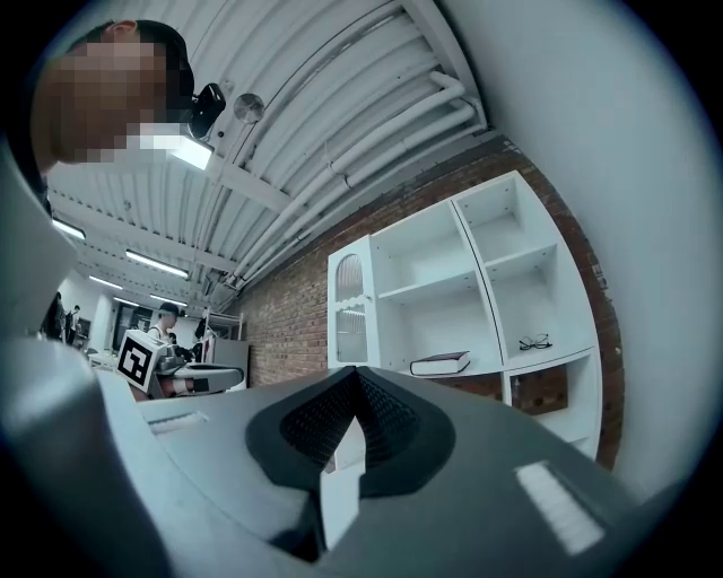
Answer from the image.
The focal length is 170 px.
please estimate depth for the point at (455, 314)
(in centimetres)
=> 70.4
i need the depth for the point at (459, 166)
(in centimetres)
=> 89.5
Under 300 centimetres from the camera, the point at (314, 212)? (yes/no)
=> Yes
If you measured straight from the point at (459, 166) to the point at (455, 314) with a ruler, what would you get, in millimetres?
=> 957
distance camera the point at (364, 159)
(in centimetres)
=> 103.5
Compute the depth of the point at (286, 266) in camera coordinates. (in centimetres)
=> 207.0
